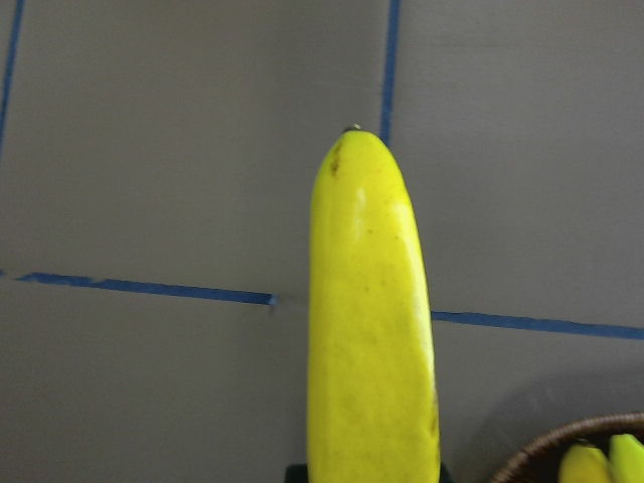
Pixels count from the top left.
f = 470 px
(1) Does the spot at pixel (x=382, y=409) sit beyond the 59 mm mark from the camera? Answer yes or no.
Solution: yes
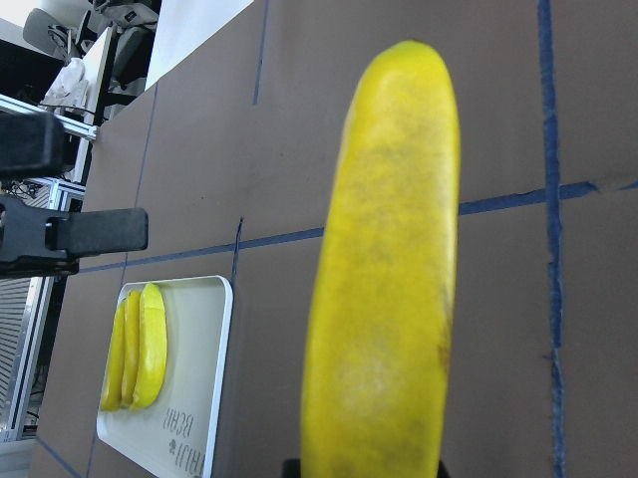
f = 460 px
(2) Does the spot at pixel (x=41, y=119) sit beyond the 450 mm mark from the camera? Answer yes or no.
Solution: no
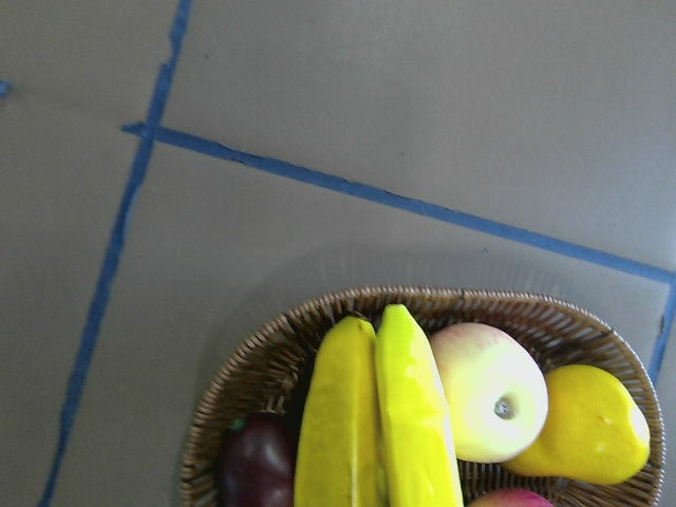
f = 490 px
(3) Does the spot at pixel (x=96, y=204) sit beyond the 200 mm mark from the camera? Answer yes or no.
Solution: yes
